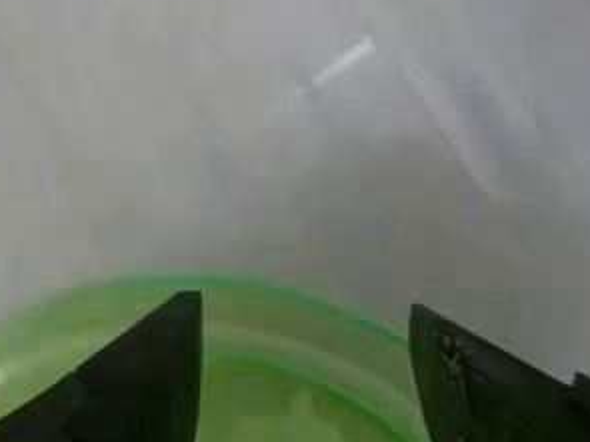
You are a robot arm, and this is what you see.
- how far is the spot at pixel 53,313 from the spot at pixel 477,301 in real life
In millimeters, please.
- ~84 mm
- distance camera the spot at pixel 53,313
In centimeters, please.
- I'd say 13.1 cm.
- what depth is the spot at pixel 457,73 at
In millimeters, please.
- The depth is 122 mm.
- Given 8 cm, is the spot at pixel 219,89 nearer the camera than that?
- no
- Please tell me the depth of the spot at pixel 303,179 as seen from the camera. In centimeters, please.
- That's 12.5 cm.
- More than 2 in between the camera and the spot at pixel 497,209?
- yes
